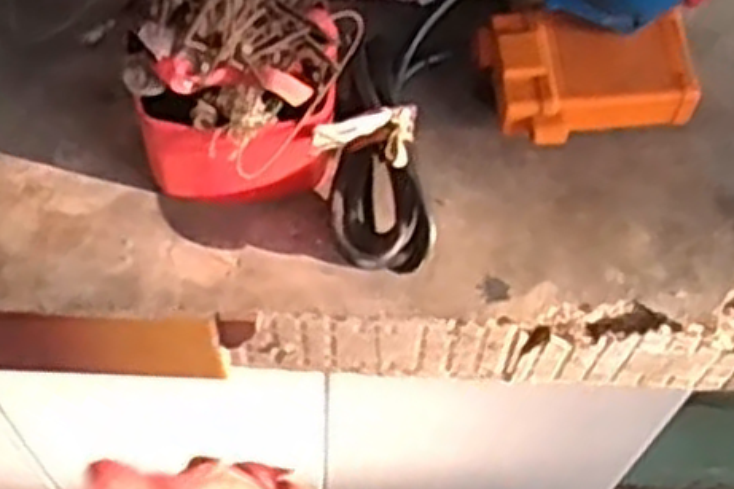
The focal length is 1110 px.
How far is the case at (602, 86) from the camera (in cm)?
55.5
